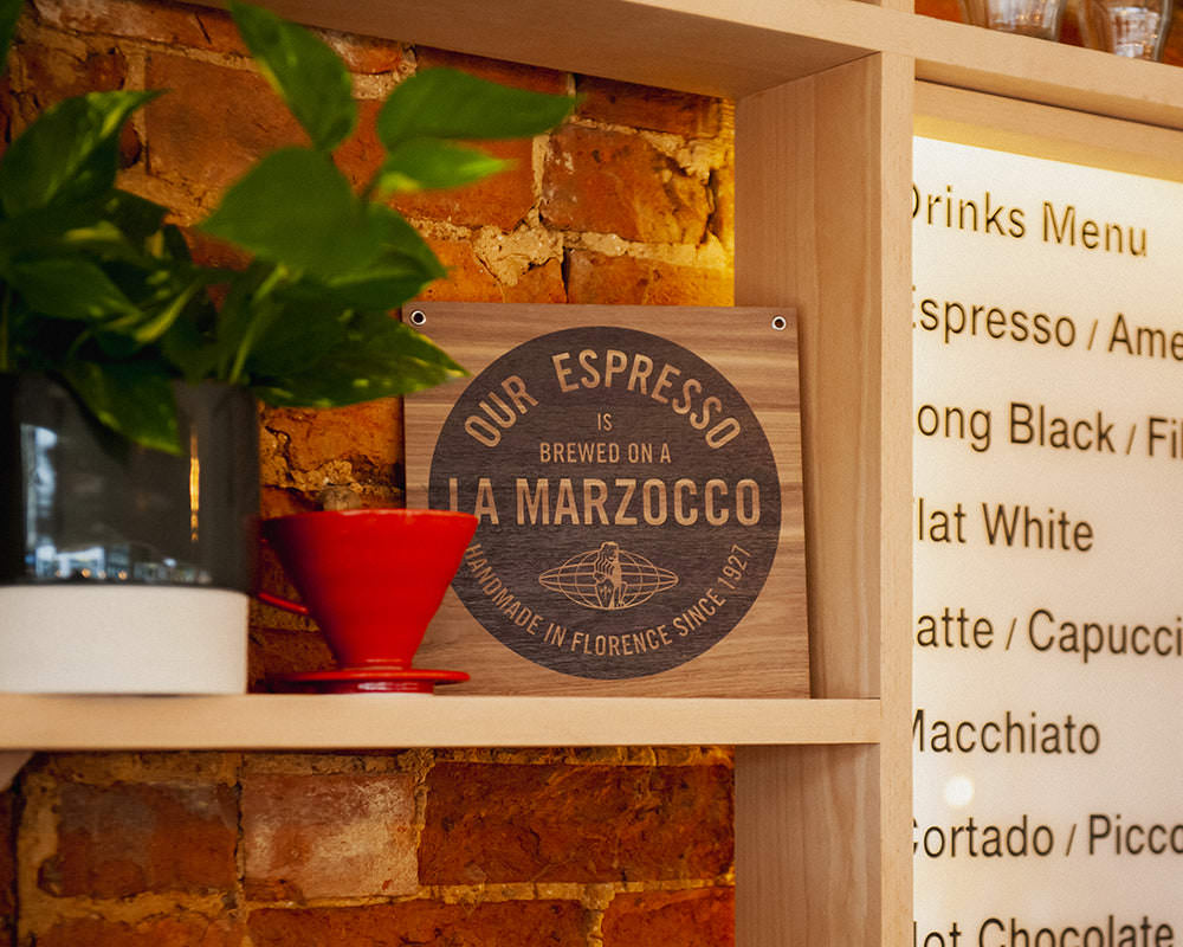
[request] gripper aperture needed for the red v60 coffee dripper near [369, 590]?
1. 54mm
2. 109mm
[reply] 2. 109mm
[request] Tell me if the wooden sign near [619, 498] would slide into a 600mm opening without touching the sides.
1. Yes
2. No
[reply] 1. Yes
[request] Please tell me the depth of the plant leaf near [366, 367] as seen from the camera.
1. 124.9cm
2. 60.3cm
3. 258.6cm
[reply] 1. 124.9cm
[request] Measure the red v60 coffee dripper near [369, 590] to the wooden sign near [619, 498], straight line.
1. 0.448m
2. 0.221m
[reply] 2. 0.221m
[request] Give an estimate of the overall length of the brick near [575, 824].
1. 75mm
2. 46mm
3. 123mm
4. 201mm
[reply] 4. 201mm
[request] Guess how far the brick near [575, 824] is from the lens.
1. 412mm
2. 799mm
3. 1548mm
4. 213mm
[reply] 3. 1548mm
